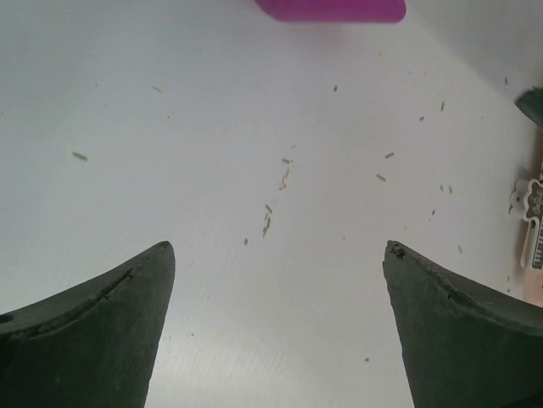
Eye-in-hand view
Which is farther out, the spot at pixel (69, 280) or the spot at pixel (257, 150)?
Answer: The spot at pixel (257, 150).
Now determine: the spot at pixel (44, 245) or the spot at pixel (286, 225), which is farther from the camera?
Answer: The spot at pixel (286, 225).
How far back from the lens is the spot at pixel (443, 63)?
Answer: Approx. 0.343m.
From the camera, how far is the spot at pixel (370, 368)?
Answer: Approx. 0.348m.
